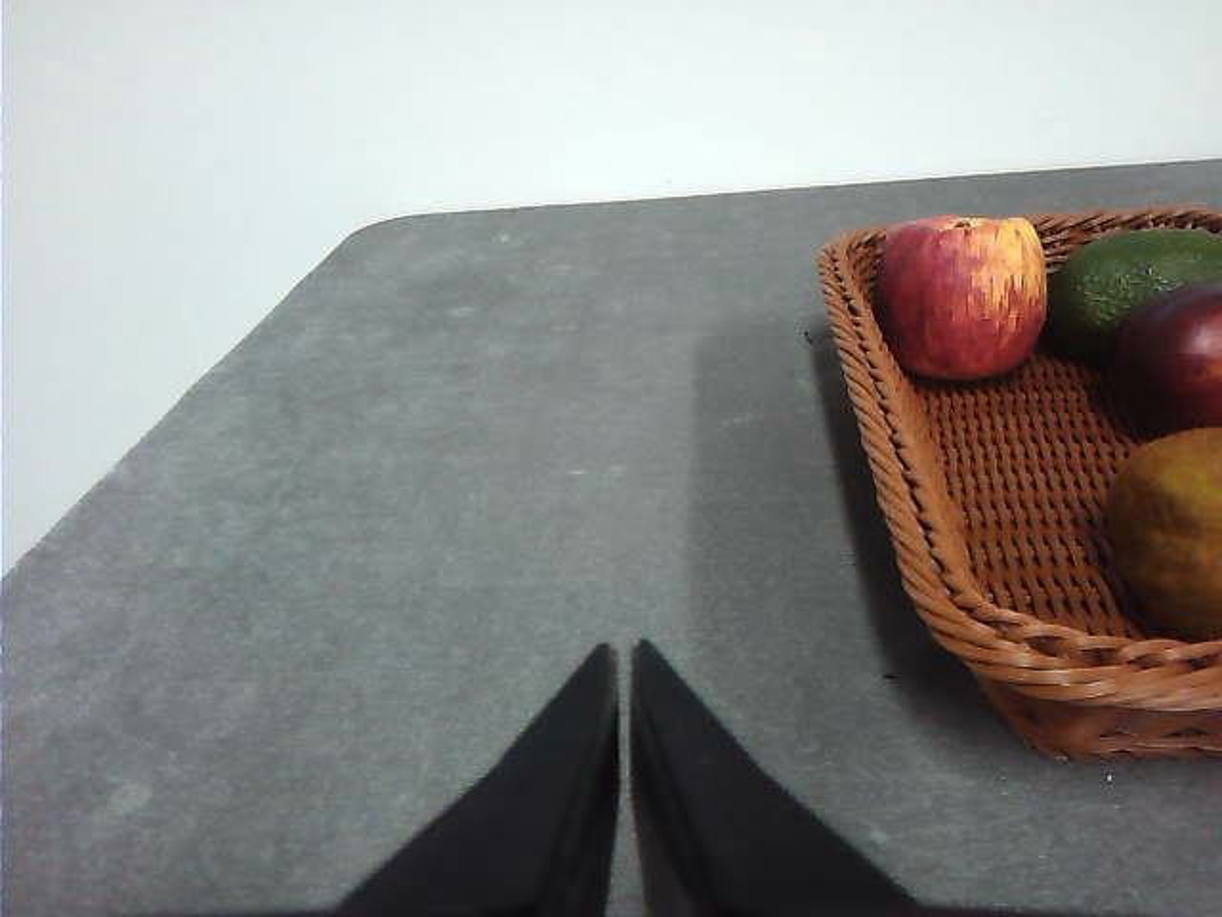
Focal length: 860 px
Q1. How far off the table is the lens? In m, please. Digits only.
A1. 0.208

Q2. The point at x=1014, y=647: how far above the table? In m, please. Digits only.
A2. 0.059

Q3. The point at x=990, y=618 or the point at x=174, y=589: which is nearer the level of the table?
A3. point at x=174, y=589

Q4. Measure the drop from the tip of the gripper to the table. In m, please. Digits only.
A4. 0.117

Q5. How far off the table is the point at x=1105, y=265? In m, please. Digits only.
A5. 0.059

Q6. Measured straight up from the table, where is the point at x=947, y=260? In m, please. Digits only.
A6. 0.071

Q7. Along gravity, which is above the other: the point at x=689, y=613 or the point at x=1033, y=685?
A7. point at x=1033, y=685

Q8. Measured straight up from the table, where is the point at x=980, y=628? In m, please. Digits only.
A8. 0.061

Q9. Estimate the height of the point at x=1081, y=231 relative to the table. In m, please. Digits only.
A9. 0.059

